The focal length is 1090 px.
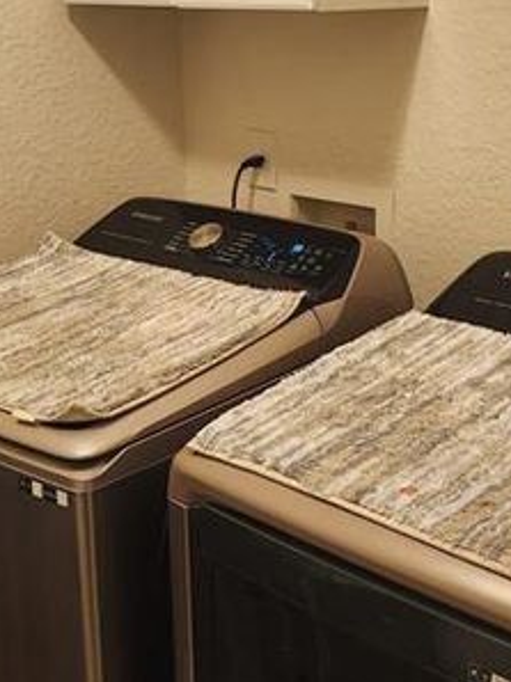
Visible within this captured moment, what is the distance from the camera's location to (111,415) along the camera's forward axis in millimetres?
1305

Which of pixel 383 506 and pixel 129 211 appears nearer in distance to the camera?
pixel 383 506

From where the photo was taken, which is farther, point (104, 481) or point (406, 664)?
point (104, 481)

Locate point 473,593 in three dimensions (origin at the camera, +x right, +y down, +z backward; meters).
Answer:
(0.19, 0.22, -0.98)

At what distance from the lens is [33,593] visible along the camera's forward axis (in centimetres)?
134

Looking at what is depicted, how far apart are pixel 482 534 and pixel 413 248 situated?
0.90 meters

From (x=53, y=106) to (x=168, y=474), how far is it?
35.3 inches

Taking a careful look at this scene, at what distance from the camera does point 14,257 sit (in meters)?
1.95

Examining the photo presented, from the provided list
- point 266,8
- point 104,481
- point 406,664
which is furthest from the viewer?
point 266,8

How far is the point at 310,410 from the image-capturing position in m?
1.28

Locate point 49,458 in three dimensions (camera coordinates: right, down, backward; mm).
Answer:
(-234, 132, -1275)

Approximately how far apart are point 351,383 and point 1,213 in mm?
845

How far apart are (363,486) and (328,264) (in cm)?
59

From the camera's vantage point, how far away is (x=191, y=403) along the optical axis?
4.43ft

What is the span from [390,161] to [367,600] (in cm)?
96

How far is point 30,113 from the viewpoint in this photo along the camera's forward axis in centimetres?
191

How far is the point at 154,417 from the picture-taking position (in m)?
1.31

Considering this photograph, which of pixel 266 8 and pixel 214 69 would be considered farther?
pixel 214 69

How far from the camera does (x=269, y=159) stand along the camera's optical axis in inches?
79.8

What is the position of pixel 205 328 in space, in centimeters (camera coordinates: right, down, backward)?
(-7, -2, -151)

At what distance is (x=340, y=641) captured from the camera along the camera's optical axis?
1.12 meters

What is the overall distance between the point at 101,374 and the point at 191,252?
0.44 m

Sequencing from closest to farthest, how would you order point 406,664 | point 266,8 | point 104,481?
point 406,664, point 104,481, point 266,8
